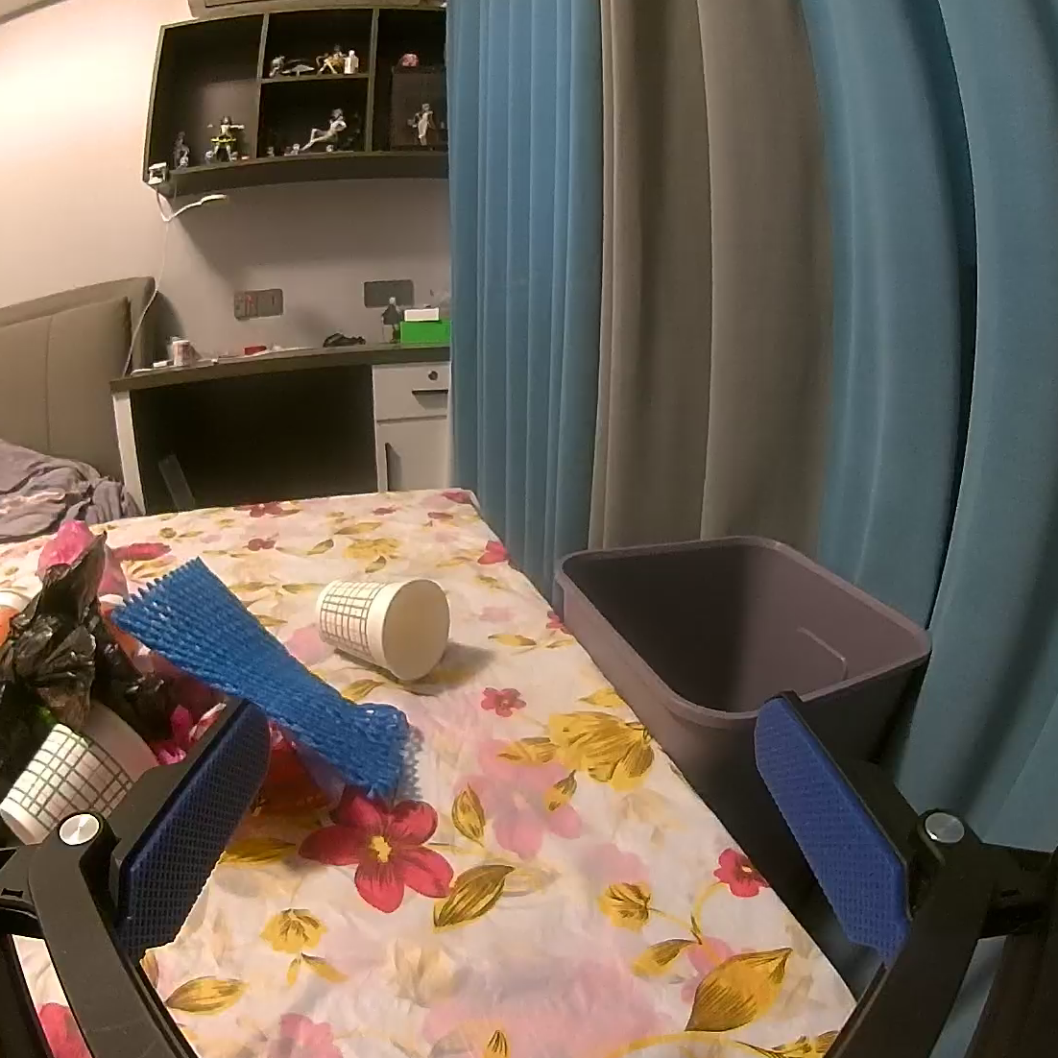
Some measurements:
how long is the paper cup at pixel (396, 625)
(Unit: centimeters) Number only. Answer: 9.1
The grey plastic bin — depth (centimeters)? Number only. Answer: 53.7
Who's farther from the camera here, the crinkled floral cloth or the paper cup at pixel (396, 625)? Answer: paper cup
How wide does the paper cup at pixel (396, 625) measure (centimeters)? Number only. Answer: 5.5
